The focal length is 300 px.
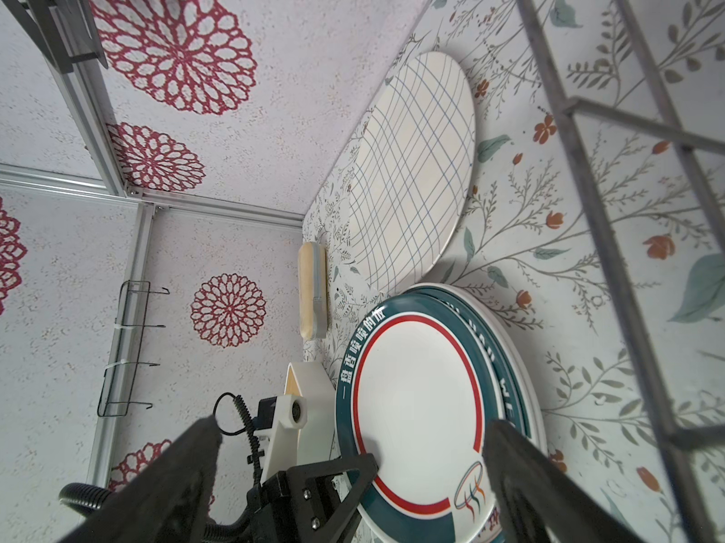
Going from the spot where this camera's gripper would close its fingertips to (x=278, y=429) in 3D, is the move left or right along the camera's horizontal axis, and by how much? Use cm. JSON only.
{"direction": "left", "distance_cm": 7.7}

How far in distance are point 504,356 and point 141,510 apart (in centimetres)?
19.3

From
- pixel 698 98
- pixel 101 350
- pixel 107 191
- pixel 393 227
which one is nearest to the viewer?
pixel 698 98

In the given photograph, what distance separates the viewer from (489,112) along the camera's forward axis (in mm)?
263

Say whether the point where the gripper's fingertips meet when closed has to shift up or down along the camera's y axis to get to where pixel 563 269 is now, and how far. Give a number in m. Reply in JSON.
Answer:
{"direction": "up", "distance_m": 0.050}

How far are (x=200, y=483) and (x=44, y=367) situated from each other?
2.440 feet

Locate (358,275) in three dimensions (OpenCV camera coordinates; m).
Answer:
(-0.007, 0.005, 0.470)

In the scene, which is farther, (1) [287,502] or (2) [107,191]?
(2) [107,191]

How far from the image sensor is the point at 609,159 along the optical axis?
0.611 feet

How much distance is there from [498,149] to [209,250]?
70.3cm

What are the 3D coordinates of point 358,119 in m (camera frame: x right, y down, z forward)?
(-0.008, -0.250, 0.529)

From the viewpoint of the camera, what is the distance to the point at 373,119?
450 millimetres

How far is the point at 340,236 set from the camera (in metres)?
0.55

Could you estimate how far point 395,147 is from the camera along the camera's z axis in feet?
1.28

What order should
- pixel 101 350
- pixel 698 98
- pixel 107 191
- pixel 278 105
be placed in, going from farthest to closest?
pixel 107 191 → pixel 101 350 → pixel 278 105 → pixel 698 98

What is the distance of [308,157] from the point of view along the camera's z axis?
0.65 m

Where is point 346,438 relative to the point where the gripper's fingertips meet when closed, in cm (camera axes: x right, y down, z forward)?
(-1.6, 12.4, 24.5)

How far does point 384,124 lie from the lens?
0.42 metres

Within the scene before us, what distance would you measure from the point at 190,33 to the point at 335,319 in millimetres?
449

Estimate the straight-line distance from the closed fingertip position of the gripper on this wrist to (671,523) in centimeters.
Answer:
16.9

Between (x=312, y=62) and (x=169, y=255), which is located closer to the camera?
(x=312, y=62)

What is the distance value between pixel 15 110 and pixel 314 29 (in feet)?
1.71

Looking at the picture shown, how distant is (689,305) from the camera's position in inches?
5.95

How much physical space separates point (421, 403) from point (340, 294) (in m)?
0.28

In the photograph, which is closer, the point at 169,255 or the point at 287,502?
the point at 287,502

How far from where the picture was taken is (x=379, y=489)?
0.948 ft

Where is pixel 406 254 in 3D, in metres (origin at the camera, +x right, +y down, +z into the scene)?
(0.050, -0.019, 0.353)
